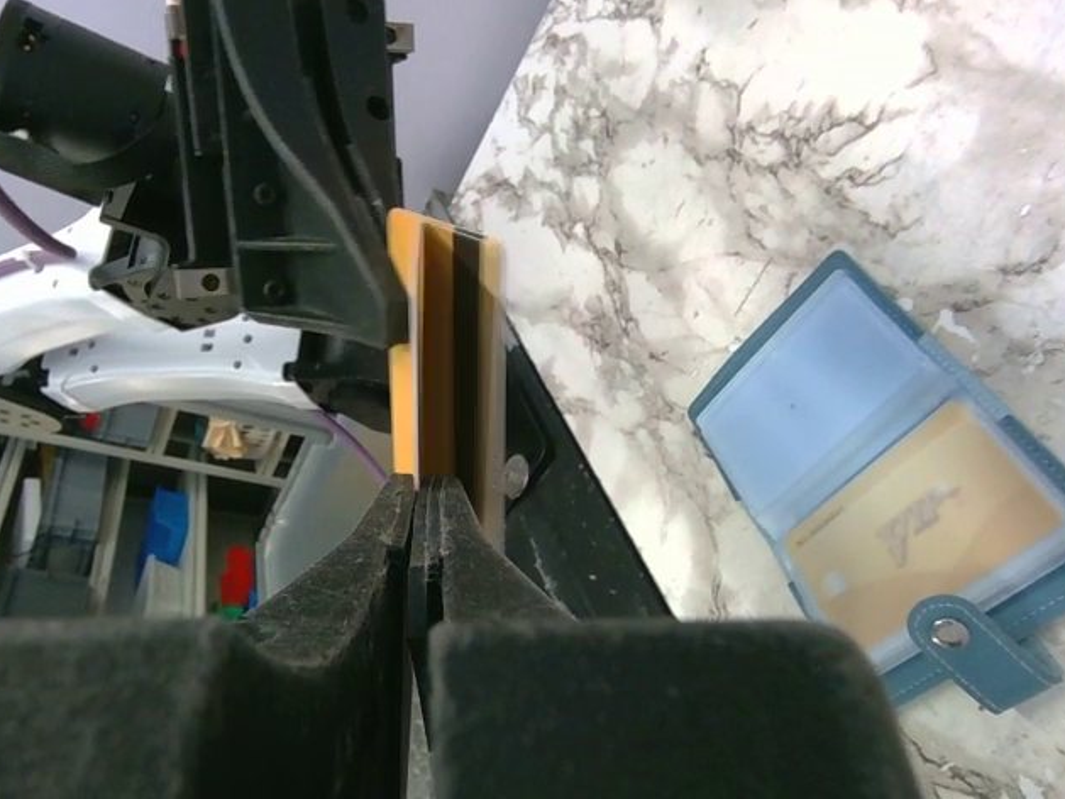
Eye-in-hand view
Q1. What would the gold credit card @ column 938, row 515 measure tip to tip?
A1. 0.083 m

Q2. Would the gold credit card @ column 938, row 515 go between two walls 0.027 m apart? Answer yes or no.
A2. No

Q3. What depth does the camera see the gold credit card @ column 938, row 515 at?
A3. 0.247 m

